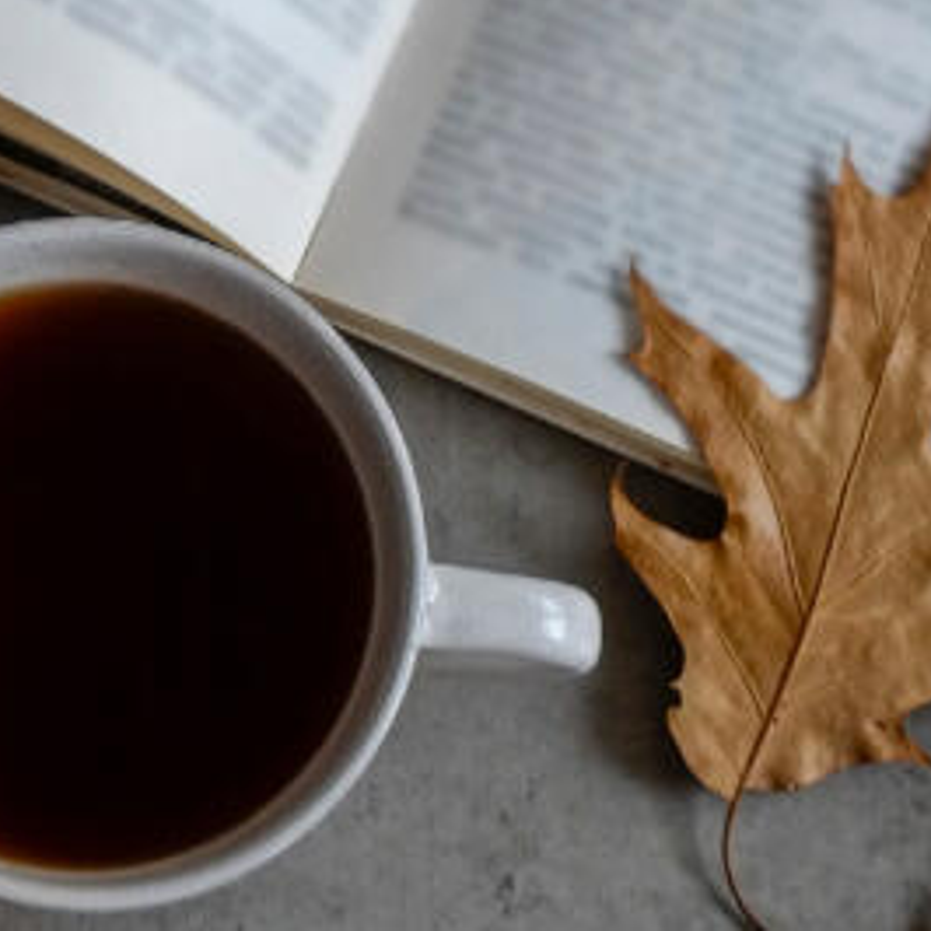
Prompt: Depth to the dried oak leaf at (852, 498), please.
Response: About 73cm.

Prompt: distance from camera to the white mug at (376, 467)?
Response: About 67cm.

